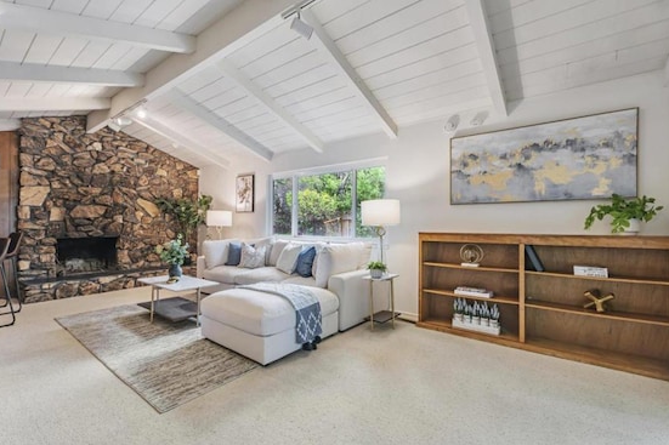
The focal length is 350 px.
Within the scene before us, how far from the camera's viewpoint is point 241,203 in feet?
21.0

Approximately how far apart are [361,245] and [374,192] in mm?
787

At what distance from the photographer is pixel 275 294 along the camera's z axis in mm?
3156

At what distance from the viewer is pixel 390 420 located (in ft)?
6.86

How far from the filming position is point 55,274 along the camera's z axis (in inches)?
209

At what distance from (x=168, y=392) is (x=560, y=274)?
3.23m

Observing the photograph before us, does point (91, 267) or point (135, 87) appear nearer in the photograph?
point (135, 87)

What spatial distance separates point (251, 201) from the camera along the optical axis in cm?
620

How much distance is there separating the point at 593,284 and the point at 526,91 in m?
1.86

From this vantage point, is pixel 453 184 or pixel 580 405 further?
pixel 453 184

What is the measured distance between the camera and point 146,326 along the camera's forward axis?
373 centimetres

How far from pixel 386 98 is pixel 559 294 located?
101 inches

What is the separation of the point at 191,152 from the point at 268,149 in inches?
67.1

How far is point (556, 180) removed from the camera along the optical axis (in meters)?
3.32

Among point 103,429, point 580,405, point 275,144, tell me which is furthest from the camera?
point 275,144

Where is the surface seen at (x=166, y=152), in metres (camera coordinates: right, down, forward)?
(-3.23, -1.35, 6.67)

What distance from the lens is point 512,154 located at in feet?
11.6

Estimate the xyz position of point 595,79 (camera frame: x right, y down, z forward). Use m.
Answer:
(2.22, -1.23, 3.11)

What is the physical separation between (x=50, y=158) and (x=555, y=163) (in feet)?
21.9

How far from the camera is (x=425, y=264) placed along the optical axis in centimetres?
388

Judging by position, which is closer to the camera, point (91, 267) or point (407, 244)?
point (407, 244)

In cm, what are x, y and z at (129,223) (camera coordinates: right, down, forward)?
(-364, 2, 613)

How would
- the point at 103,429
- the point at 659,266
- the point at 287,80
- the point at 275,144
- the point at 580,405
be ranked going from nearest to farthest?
the point at 103,429 → the point at 580,405 → the point at 659,266 → the point at 287,80 → the point at 275,144
